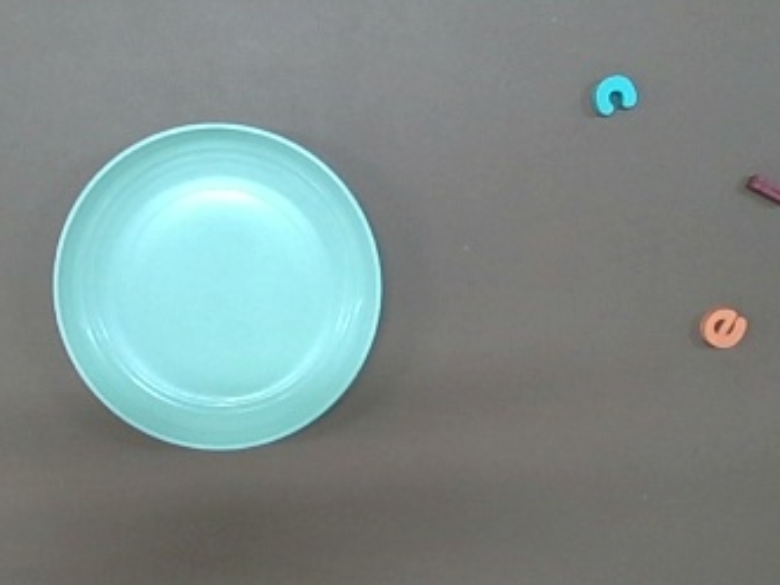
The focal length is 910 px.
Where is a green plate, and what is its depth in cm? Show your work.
Location: (217, 271)
Edges: (55, 287), (379, 287)
Size in pixels = 379 - 55 = 324 px
Actual size ≈ 19.5 cm
Distance from the camera = focal length * actual size / size in pixels = 910 * 19.5 / 324 = 54.8 cm
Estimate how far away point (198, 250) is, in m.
0.564
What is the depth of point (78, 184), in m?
0.563
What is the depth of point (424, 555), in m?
0.600
